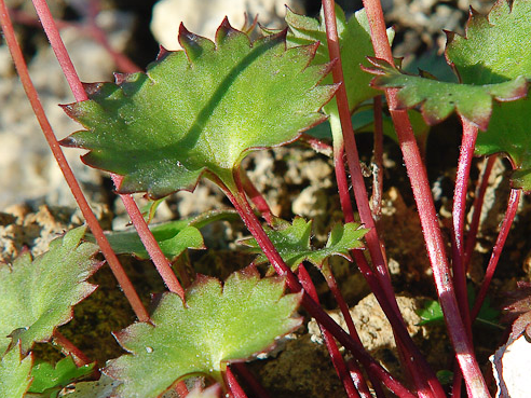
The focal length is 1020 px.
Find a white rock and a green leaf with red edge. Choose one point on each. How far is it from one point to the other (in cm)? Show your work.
White rock: pixel (522, 388), depth: about 12.4 cm
Green leaf with red edge: pixel (201, 110), depth: about 12.6 cm
Gap in the image plane: about 5.2 cm
Depth gap = 12.6 - 12.4 = 0.2 cm
Distance = sqrt(gap in the image plane^2 + depth gap^2) = sqrt(5.2^2 + 0.2^2) = 5.2 cm
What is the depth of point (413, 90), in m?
0.114
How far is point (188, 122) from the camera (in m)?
0.126
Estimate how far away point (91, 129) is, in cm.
12.3
